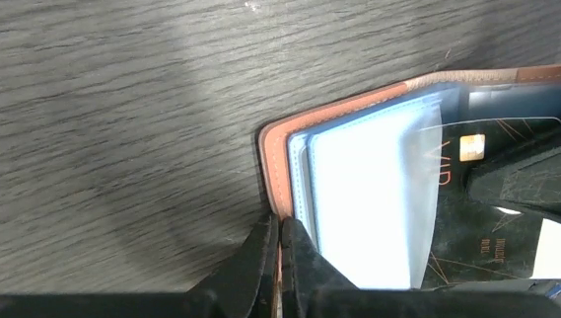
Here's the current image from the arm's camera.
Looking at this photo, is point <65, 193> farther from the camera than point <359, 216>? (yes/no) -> No
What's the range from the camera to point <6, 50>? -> 4 inches
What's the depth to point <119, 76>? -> 4 inches
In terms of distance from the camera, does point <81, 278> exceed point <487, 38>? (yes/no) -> No
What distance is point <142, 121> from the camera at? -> 5 inches
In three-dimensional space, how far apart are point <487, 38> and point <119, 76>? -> 5 inches
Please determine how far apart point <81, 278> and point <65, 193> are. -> 1 inch
